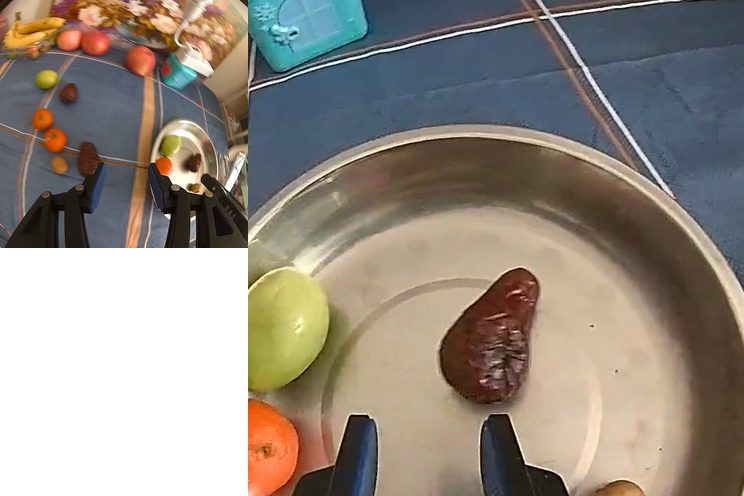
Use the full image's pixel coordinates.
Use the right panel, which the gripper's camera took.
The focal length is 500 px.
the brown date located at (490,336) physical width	1.2 inches
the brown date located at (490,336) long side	1.8 inches
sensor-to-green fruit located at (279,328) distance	7.3 inches
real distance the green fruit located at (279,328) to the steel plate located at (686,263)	6.2 inches
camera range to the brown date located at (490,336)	6.8 inches
